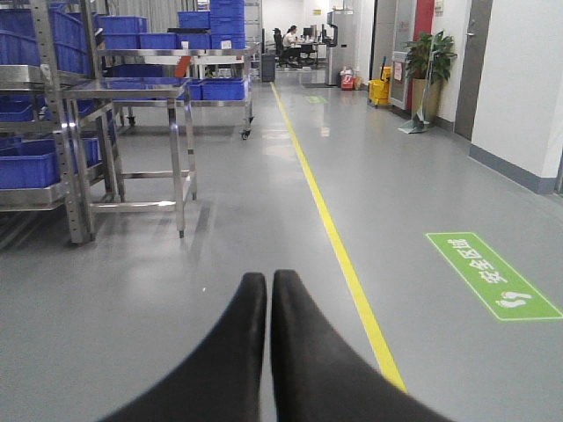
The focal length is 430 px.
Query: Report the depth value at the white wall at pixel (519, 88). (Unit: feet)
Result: 9.9 feet
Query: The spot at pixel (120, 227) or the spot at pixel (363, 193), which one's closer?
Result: the spot at pixel (120, 227)
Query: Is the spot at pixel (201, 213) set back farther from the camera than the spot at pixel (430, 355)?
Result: yep
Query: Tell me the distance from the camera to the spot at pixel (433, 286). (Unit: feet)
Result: 6.0 feet
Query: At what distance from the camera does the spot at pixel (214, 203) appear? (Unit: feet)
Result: 8.9 feet
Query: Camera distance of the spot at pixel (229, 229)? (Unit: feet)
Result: 7.8 feet
